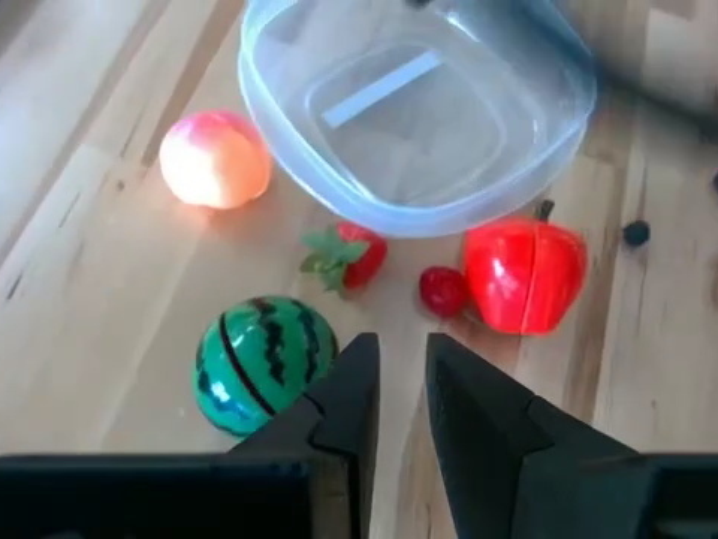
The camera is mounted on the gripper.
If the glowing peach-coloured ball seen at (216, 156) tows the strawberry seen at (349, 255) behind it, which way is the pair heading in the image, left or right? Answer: Left.
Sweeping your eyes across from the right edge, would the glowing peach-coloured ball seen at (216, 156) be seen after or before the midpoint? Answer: After.
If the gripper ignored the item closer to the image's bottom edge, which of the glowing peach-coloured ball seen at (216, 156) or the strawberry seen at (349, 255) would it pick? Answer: The glowing peach-coloured ball.
